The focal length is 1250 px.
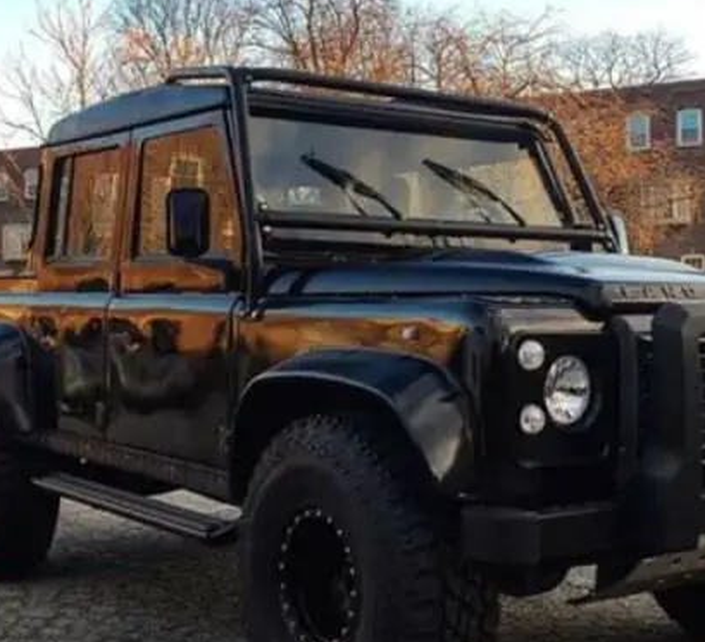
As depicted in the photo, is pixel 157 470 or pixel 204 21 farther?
pixel 204 21

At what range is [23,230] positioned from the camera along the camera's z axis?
5381 centimetres

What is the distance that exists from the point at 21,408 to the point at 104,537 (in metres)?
1.95

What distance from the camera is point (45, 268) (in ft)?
20.0

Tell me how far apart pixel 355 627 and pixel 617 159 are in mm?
19971

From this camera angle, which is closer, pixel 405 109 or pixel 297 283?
pixel 297 283

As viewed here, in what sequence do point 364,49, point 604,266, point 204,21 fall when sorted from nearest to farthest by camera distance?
point 604,266 < point 364,49 < point 204,21

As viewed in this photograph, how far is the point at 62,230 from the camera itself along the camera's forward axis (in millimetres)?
6098

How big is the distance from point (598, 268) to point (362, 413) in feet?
3.00

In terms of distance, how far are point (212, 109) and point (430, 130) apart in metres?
0.92

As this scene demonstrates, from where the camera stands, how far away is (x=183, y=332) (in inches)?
189

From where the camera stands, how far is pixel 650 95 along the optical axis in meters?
42.4

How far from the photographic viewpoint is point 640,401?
3.63 m

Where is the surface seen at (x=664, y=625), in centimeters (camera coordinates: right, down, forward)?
(135, 132, 537)

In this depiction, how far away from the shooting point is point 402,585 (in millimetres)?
3543

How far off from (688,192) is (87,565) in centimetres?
2368

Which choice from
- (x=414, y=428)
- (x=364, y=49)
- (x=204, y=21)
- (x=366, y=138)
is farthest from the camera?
(x=204, y=21)

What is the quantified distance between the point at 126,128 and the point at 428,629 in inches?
113

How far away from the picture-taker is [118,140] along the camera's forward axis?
220 inches

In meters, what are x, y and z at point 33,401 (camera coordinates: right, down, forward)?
(-1.51, 0.38, 5.96)

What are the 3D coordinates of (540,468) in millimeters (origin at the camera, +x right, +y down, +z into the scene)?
(541, 424, 3577)

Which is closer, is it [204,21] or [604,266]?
[604,266]

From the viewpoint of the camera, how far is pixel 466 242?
4892 mm
